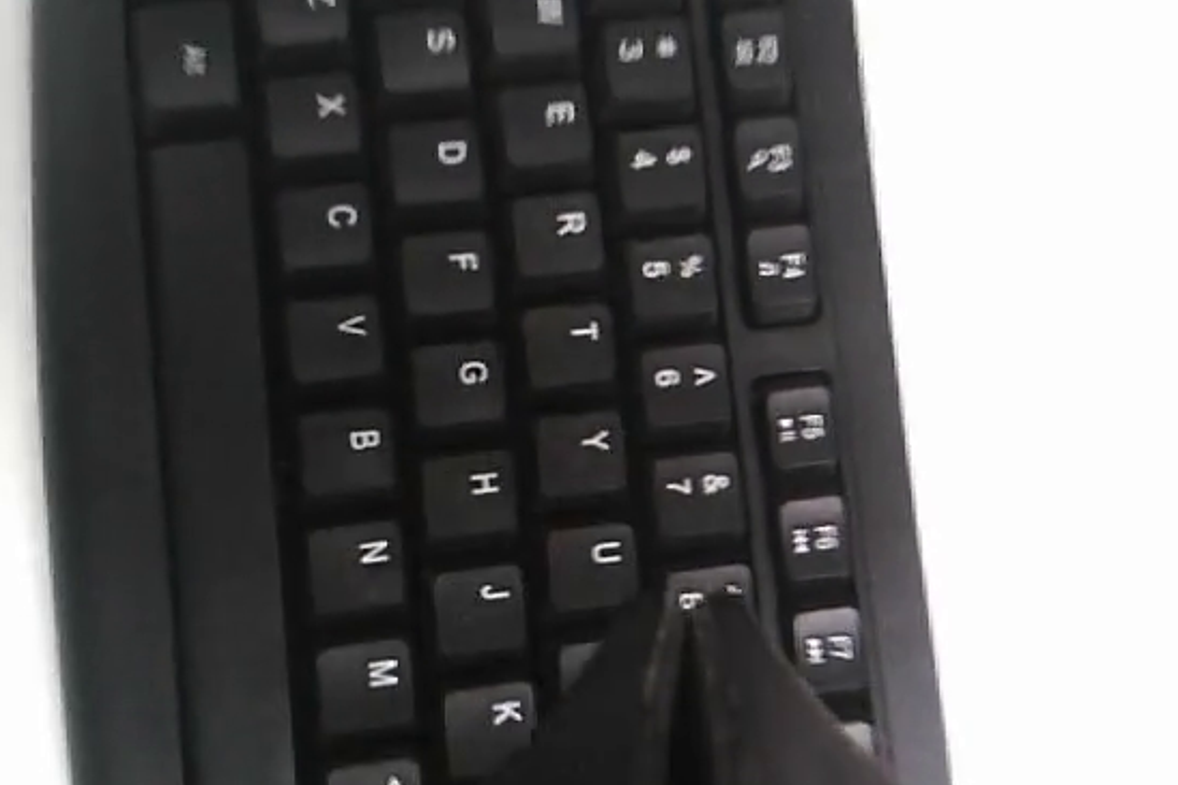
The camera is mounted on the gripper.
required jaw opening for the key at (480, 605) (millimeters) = 14
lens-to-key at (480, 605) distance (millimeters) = 170
